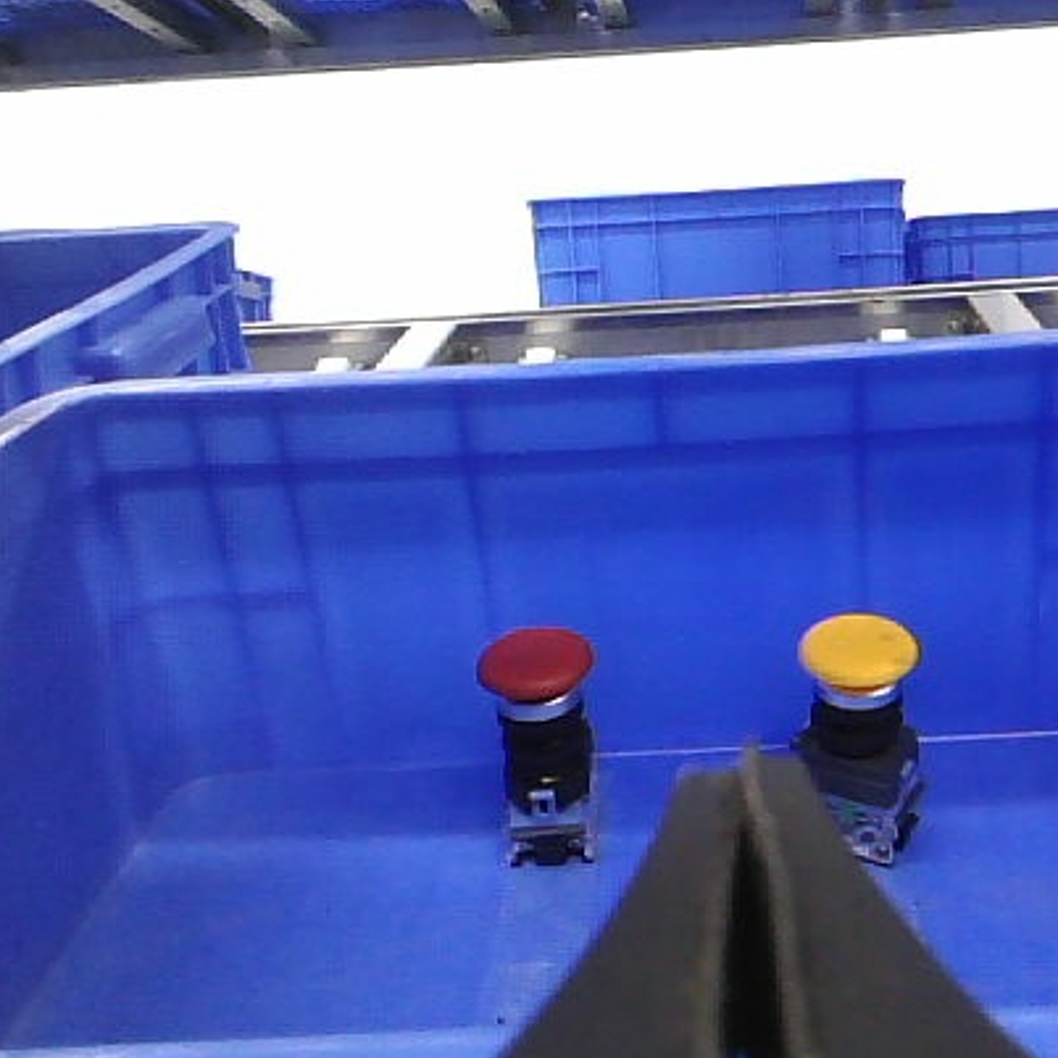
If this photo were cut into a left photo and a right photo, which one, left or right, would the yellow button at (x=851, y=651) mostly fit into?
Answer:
right
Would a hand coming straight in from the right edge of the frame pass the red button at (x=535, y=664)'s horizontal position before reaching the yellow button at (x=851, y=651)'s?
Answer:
no
